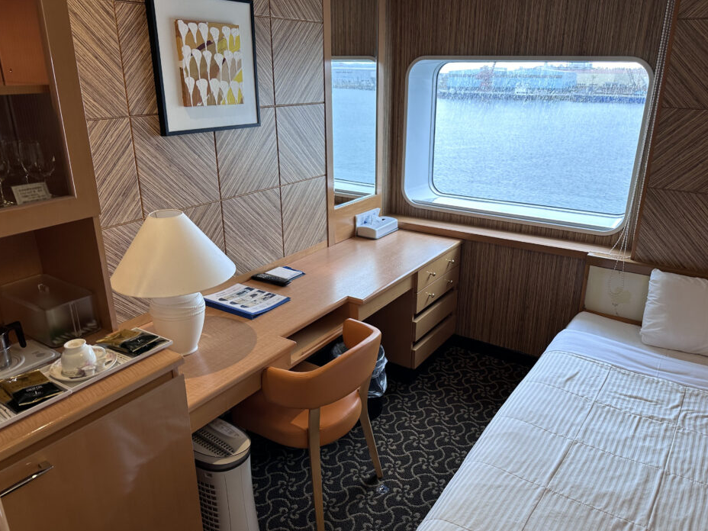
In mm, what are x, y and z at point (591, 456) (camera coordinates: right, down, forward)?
(827, 665, 1818)

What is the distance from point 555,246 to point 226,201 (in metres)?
1.86

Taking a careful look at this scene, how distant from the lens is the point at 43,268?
183 cm

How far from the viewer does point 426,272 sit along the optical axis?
301 centimetres

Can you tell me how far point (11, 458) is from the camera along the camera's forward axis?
47.9 inches

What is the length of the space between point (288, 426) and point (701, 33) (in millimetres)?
2517

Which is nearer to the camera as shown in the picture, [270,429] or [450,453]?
[270,429]

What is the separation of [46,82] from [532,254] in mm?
2583

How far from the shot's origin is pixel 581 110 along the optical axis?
10.2ft

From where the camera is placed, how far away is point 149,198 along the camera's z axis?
2131mm

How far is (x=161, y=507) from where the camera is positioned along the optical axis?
1603 millimetres

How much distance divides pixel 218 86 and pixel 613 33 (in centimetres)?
203

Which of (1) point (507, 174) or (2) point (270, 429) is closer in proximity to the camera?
(2) point (270, 429)

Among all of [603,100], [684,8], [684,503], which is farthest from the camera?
[603,100]

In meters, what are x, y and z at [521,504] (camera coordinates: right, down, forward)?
(0.52, 0.74, 1.62)

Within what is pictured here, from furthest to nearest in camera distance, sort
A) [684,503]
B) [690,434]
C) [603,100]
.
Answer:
[603,100]
[690,434]
[684,503]

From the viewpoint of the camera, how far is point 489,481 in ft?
5.60

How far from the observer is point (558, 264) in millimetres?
3065

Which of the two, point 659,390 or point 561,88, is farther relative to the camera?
point 561,88

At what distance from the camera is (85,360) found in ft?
4.76

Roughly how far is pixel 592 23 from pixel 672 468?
2.23 metres

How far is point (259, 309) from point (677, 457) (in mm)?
1685

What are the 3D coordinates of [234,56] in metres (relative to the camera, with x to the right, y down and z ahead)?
(-0.52, -0.91, 2.33)
